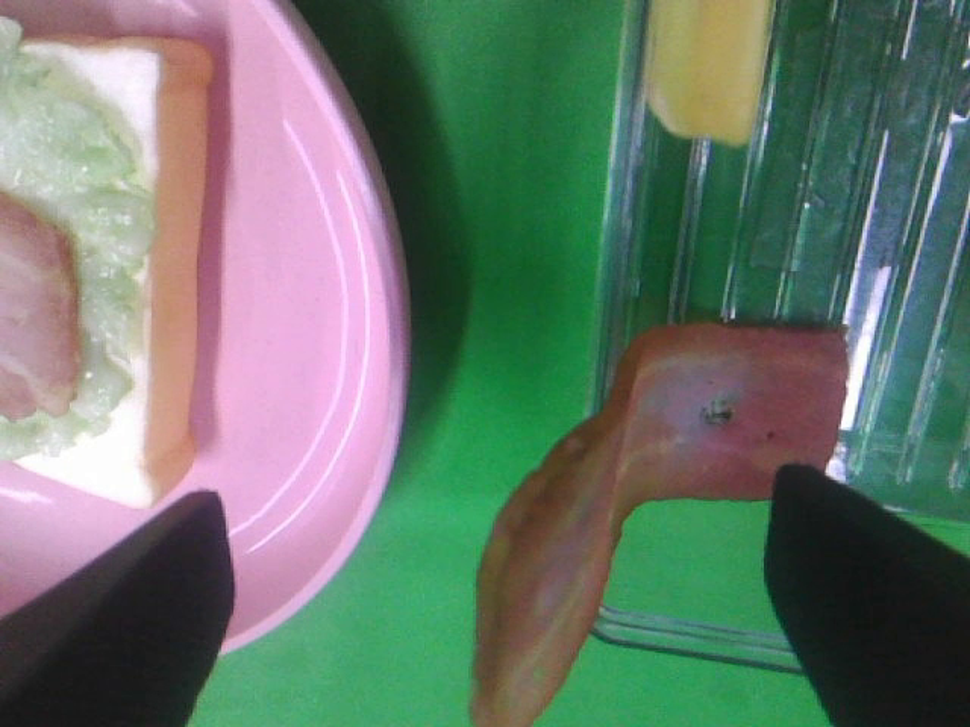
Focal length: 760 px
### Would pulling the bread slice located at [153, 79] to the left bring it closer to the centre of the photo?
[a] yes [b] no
b

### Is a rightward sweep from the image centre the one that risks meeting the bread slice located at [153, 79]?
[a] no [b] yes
a

